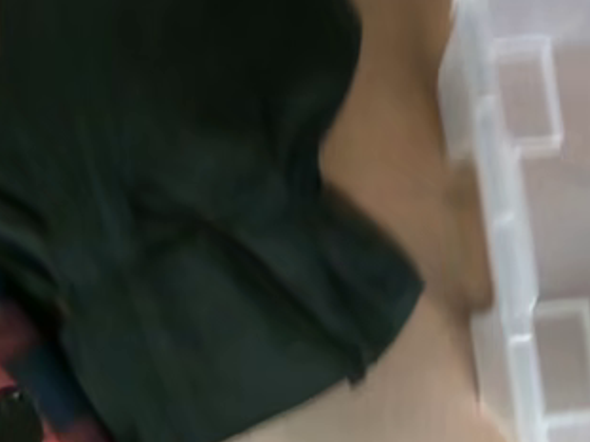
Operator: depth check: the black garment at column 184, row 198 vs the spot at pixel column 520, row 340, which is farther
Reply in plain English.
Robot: the black garment at column 184, row 198
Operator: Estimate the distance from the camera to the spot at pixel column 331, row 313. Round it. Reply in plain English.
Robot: I'd say 34 centimeters.
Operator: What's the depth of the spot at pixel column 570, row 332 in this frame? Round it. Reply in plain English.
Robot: Somewhere near 38 centimeters.
